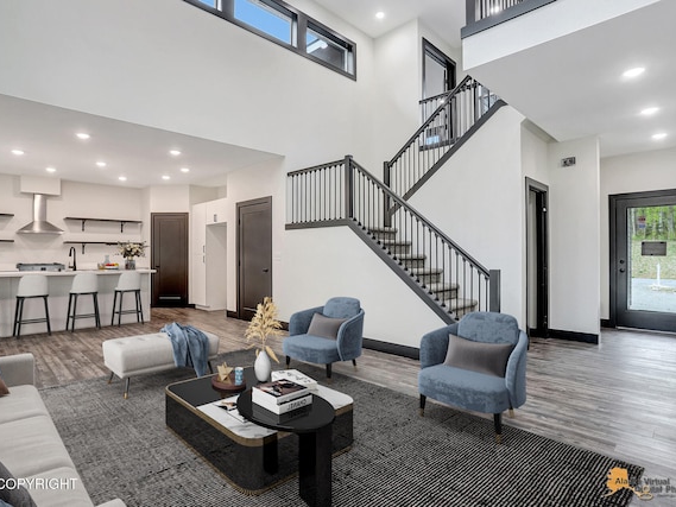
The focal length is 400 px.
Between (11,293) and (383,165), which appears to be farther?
(383,165)

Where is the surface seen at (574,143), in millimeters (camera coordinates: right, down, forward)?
(3708, -1736, 6391)

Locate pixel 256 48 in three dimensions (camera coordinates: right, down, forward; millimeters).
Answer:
(-1351, -3376, 6545)

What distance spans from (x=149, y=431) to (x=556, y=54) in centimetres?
476

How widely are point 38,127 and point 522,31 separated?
19.4ft

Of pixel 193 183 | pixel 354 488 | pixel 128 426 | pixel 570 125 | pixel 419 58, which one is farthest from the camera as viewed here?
pixel 193 183

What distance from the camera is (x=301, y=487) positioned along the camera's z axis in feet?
7.37

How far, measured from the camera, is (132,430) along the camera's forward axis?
9.91ft

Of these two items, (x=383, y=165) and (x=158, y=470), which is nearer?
(x=158, y=470)

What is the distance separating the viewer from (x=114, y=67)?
5.01 meters

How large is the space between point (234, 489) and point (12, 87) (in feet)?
15.7

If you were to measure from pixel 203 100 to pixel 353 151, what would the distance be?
337cm

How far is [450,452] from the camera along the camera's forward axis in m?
2.76

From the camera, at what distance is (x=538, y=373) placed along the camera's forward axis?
4.63 meters

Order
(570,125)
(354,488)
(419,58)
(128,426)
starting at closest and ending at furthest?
(354,488) → (128,426) → (570,125) → (419,58)

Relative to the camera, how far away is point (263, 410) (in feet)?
7.71

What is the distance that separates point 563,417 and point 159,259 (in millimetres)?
9177

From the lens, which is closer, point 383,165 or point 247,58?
point 247,58

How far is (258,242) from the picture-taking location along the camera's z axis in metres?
7.74

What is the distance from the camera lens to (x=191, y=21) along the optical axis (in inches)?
225

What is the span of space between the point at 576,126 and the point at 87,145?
7279 mm

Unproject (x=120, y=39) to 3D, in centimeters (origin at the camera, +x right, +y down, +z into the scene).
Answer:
(-278, -273, 505)

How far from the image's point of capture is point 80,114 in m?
4.83
